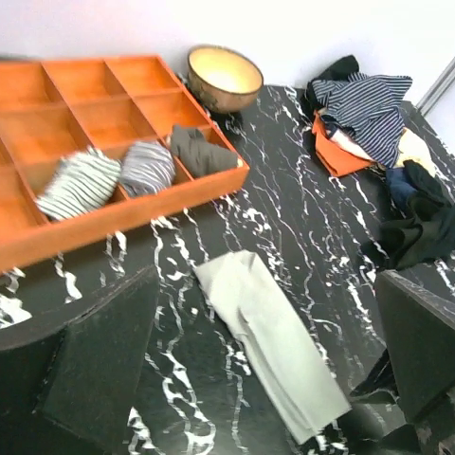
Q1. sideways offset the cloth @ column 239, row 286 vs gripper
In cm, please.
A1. left 4

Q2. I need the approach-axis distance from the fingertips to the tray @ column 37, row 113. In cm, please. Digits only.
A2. 31

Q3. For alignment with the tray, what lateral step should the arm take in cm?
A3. left 29

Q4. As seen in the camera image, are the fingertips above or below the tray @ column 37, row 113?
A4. Below.

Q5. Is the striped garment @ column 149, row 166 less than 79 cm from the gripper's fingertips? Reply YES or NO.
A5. YES.

